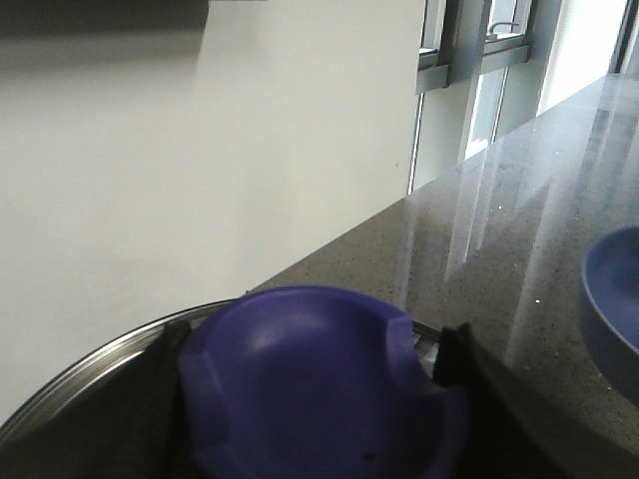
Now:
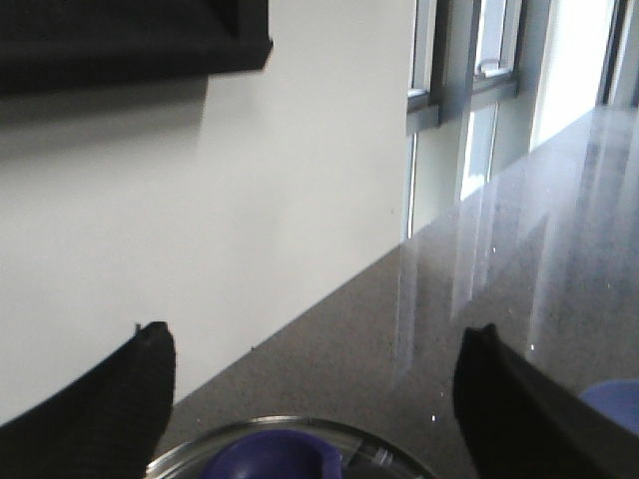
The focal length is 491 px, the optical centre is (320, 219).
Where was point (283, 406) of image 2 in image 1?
hidden
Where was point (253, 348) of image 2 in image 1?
[252, 293]
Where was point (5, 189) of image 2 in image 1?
out of view
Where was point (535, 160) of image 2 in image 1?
[543, 122]
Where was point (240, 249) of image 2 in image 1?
[240, 191]
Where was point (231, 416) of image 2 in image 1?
hidden
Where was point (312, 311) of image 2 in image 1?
[312, 260]
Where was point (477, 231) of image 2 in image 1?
[482, 189]
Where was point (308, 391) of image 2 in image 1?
hidden
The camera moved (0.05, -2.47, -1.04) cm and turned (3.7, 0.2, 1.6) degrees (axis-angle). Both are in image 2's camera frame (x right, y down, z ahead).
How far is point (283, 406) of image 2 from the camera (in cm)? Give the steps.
In image 1: hidden, so can't triangulate
Depth: about 46.8 cm
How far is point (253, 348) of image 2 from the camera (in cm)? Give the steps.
In image 1: (252, 293)
Lens distortion: small
Without the rotation = (252, 293) rotated by (-3.7, -0.2, -1.6) degrees = (252, 328)
Shift in y = 328 - 348 = -20 px
Pixels from centre = 328 - 219 = 109 px
Depth = (focal length * move down - pixels from centre * move ahead) / shift = (491 * (-2.47) - 109 * (-1.04)) / (-20) = (-1212.77 - (-113.36)) / (-20) = -1099.41 / (-20) = 55.0 cm
